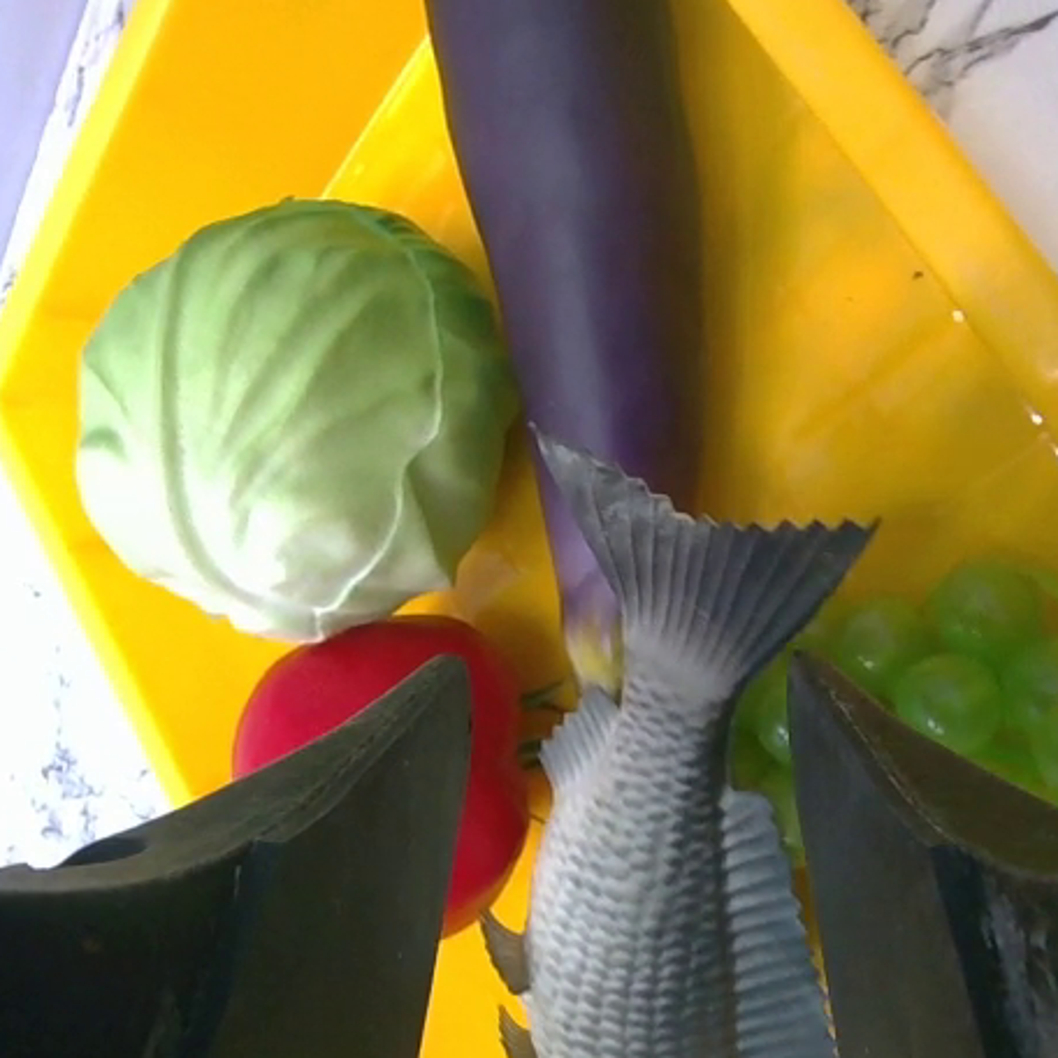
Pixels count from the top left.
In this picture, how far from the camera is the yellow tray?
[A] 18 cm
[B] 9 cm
[A] 18 cm
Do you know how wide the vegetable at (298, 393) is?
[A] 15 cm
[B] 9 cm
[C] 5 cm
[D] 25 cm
[B] 9 cm
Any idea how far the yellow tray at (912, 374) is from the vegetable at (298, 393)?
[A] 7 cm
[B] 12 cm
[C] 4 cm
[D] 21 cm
[B] 12 cm
